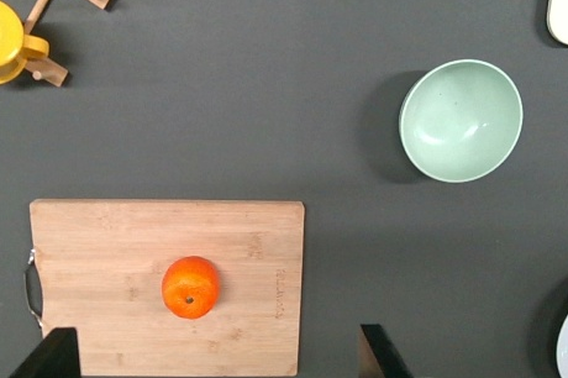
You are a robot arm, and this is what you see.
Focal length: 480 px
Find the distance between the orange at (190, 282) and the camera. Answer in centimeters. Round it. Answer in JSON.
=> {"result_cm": 54}
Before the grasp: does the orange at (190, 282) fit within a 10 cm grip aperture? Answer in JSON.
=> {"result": true}
